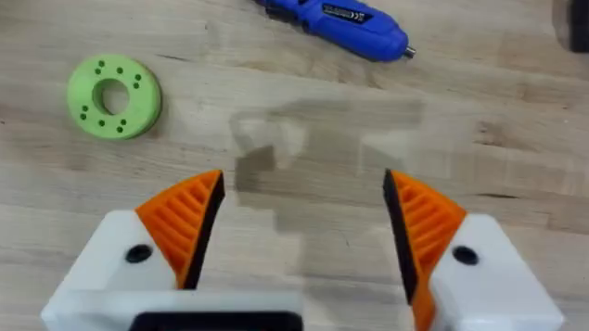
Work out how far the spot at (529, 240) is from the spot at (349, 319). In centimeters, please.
24.0 centimetres
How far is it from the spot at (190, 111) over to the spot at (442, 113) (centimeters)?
28.8 centimetres
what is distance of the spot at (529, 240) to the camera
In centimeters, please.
41.3 centimetres
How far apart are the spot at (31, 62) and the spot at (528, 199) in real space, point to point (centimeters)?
58.3 centimetres
